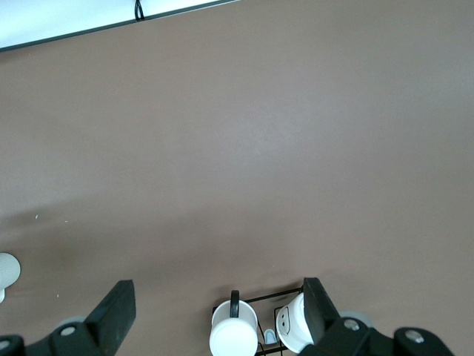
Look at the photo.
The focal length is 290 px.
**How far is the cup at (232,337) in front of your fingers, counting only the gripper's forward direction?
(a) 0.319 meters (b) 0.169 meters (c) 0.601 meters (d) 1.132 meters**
(a)

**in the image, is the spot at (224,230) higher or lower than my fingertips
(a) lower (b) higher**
(b)

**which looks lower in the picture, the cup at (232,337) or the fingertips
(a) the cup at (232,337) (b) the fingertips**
(a)

